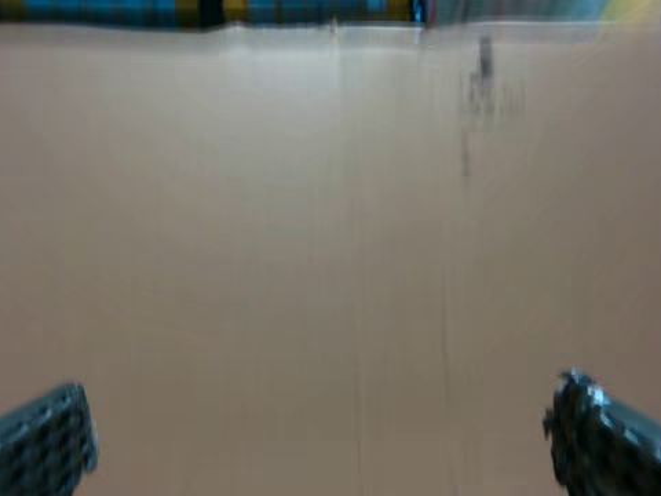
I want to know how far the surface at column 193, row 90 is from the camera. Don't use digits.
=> sixty-six centimetres
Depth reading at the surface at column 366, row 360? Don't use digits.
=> sixty-eight centimetres
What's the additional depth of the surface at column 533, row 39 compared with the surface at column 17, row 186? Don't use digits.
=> sixteen centimetres
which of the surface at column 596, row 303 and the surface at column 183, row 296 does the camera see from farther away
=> the surface at column 596, row 303
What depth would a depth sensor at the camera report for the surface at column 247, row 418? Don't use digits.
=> sixty-four centimetres
